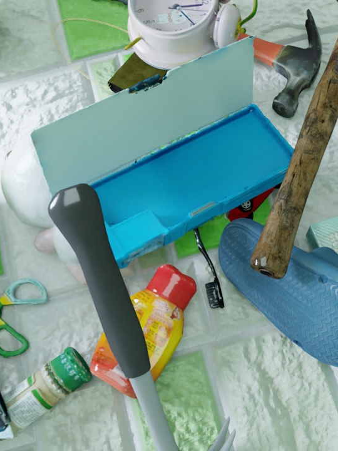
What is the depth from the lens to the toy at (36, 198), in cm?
61.8
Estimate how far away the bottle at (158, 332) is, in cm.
58.9
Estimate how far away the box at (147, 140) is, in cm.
54.8
